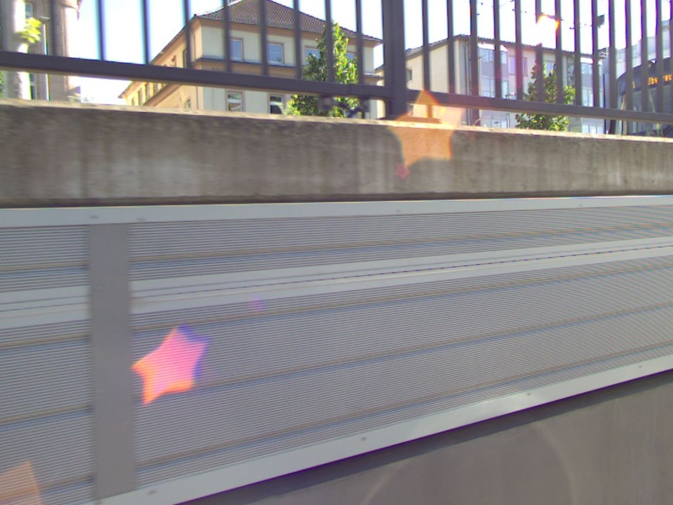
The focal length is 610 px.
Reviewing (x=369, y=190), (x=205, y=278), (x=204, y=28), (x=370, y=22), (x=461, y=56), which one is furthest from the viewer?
(x=461, y=56)

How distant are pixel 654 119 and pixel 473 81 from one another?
130cm

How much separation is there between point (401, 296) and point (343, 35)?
0.92 meters

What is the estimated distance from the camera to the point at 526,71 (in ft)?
8.42

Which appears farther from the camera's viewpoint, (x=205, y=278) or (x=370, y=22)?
(x=370, y=22)

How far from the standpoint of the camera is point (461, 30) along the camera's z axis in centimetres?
244

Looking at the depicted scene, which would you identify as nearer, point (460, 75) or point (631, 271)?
point (460, 75)

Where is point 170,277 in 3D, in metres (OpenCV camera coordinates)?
(-0.42, 0.06, 1.56)

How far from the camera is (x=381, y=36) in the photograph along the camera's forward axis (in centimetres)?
217

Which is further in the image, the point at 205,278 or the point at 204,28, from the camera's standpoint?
the point at 204,28

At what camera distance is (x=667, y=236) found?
2.79 meters

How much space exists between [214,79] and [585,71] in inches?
70.8

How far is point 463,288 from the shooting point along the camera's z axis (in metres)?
2.18

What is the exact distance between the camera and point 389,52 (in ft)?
7.17

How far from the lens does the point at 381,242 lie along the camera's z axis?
198 cm

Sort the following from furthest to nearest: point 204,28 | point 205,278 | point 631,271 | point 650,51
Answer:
point 650,51 > point 631,271 > point 204,28 > point 205,278

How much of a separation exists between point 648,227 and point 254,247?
1.90 metres

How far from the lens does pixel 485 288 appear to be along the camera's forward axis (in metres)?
2.23

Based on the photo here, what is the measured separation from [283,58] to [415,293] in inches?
34.4

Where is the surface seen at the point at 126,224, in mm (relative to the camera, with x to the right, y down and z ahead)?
(-518, -68, 1495)

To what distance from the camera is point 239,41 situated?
1.86 m

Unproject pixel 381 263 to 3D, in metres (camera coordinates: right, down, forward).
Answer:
(0.14, 0.03, 1.98)

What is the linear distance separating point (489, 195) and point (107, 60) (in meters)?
1.41
